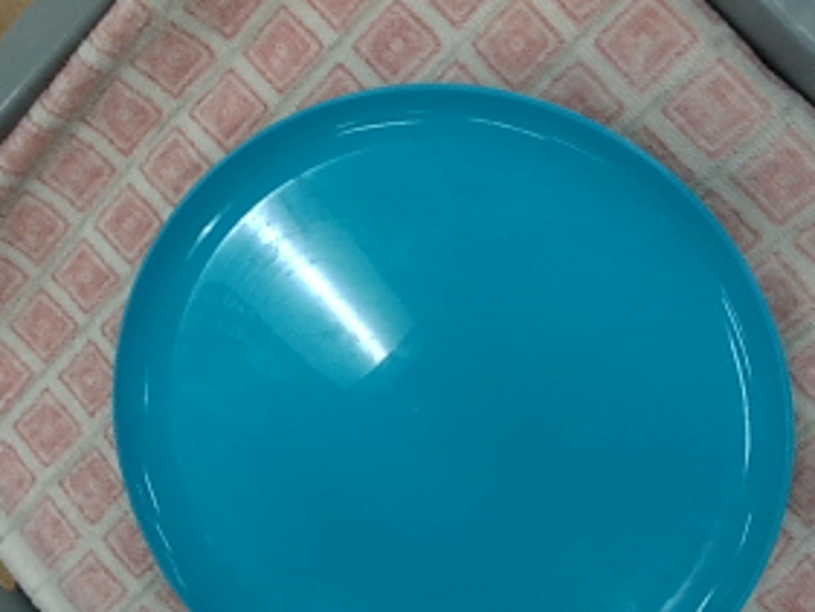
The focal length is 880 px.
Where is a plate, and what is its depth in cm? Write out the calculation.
Pixel: (453, 384)
Opposite edges: (117, 368), (784, 368)
Apparent span = 784 - 117 = 667 px
Physical span: about 17.3 cm
Distance from the camera = focal length * physical span / apparent span = 880 * 17.3 / 667 = 22.8 cm
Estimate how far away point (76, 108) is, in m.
0.242
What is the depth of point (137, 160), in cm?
25.1
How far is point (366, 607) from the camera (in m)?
0.246
